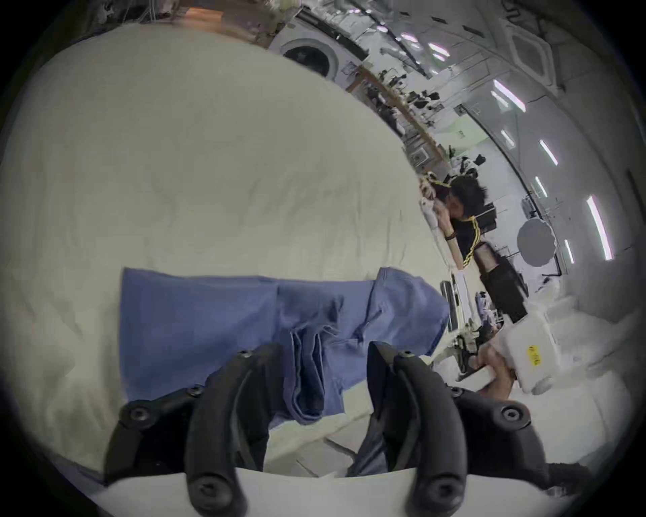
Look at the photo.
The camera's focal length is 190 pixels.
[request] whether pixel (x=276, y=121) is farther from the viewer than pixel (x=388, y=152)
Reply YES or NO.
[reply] NO
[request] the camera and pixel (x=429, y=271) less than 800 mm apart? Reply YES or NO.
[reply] YES
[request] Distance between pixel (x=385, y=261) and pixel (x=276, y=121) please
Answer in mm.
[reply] about 342 mm
